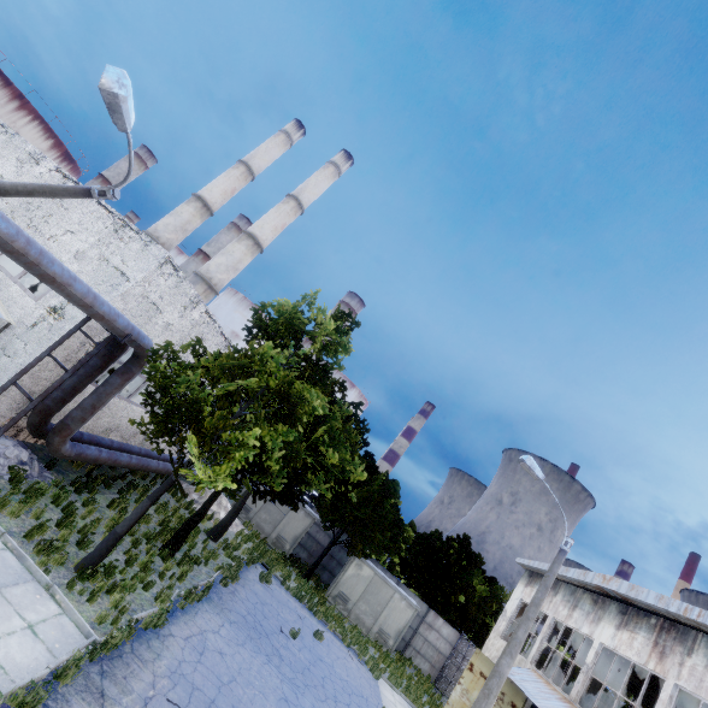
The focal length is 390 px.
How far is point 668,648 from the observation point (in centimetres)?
1380

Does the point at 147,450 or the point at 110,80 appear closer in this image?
the point at 110,80

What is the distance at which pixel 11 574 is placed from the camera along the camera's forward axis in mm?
8309

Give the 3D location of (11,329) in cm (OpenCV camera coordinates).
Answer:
(-1106, -80, 1273)

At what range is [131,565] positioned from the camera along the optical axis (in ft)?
38.9

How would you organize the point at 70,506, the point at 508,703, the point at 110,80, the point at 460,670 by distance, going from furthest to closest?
the point at 460,670
the point at 508,703
the point at 70,506
the point at 110,80

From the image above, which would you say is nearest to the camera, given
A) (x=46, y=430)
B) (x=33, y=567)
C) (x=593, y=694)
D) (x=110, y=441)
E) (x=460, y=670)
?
(x=33, y=567)

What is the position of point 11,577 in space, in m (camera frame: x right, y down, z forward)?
(-7.16, 4.68, 8.25)

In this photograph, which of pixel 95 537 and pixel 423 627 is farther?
pixel 423 627

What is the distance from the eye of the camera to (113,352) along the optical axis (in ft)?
42.8

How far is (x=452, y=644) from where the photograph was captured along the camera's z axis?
1110 inches

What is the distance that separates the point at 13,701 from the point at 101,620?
9.55 feet

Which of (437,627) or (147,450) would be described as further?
(437,627)

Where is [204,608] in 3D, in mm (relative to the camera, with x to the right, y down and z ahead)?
(-4983, 8502, 13004)

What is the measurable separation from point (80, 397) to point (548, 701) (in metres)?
22.2

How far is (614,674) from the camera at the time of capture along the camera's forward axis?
23.8 m

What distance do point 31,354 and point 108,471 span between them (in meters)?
7.10

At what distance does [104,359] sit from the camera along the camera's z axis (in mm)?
12938

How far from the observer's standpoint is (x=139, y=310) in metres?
14.4

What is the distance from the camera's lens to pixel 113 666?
8.18 m

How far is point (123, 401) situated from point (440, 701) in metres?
27.0

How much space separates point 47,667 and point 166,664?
3.29m

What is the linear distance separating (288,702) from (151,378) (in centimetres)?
1064
